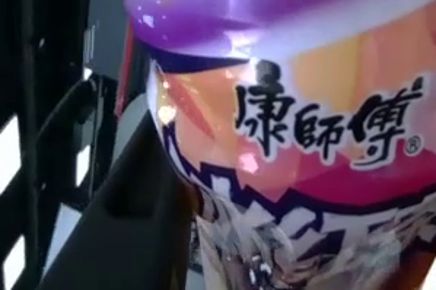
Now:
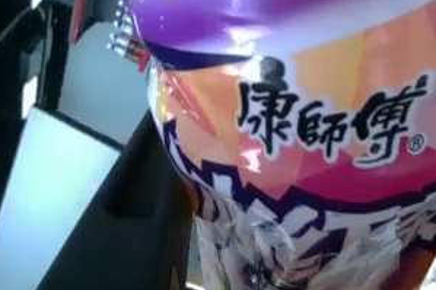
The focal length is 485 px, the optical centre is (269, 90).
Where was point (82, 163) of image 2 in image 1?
hidden
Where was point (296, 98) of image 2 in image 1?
moved
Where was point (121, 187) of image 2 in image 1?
on the gripper
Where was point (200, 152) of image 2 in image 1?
on the gripper
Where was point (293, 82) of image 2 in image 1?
moved
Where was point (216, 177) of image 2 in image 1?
on the gripper
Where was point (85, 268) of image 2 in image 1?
on the gripper
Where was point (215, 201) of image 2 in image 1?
on the gripper
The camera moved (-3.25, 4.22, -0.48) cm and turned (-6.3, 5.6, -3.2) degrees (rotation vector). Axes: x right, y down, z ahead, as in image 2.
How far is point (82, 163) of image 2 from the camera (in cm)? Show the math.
Match in image 1: hidden, so can't triangulate
Estimated depth ≈ 63.7 cm
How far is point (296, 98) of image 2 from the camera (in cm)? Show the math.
Match in image 1: it moved, so can't triangulate
Estimated depth ≈ 6.3 cm
